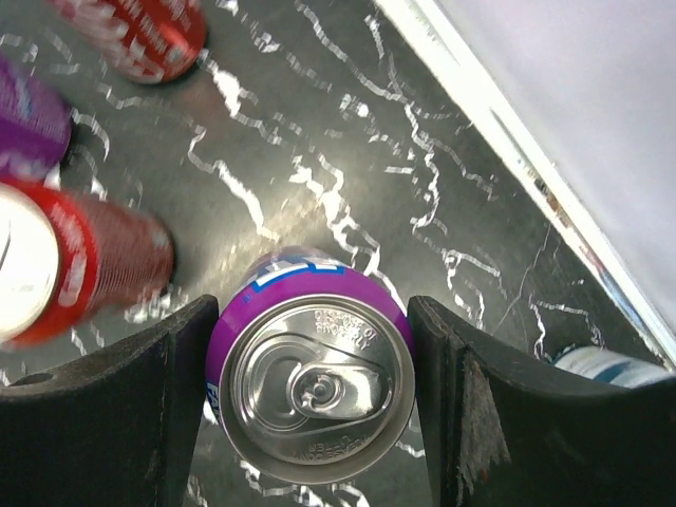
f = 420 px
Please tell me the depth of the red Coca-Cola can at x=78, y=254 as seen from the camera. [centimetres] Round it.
15 centimetres

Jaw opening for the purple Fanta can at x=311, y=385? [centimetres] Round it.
6 centimetres

